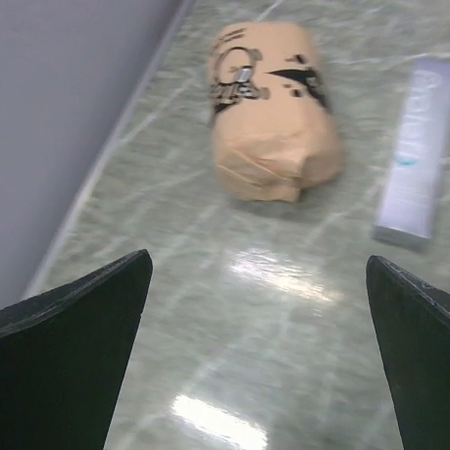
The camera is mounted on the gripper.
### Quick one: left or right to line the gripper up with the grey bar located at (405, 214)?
right

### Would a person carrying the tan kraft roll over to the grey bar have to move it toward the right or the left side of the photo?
right

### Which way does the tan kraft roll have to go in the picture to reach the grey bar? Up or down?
down

